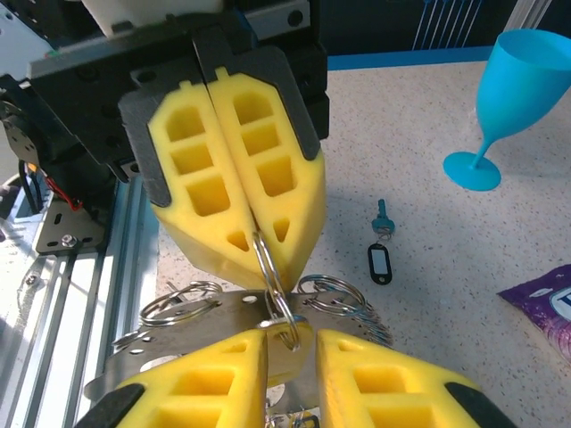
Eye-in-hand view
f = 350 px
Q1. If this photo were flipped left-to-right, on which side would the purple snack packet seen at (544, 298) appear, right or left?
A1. Left.

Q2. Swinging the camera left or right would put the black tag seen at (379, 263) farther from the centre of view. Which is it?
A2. Left.

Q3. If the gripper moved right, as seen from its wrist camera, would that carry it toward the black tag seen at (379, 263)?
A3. Yes.

